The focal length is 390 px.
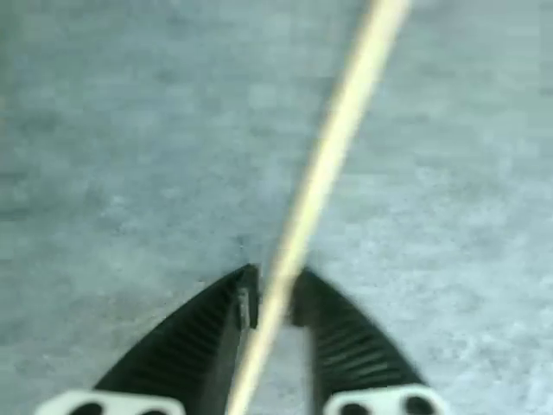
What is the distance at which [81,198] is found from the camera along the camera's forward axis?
0.111m

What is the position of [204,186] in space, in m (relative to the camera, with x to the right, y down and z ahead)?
(-0.023, -0.006, 0.111)

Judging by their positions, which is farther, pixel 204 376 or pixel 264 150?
pixel 264 150

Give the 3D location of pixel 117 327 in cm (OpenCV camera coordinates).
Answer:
(-5.2, 3.7, 12.2)

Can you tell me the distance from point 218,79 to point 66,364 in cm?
10.2

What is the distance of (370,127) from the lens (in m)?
0.107

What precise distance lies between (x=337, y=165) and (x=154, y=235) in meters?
0.057

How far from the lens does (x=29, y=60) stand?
0.098 metres

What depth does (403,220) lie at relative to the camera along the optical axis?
11.6 centimetres

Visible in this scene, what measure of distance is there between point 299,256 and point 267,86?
5.0 centimetres

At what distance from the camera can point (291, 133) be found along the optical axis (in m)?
0.107

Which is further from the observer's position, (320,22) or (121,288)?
(121,288)

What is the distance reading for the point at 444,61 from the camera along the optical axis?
0.333ft

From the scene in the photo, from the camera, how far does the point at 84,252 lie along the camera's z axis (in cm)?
11.6

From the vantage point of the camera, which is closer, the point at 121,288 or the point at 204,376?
the point at 204,376

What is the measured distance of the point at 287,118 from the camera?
0.105 m

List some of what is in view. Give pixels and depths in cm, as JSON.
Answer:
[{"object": "single pale wooden chopstick", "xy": [320, 191], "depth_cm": 11.3}]
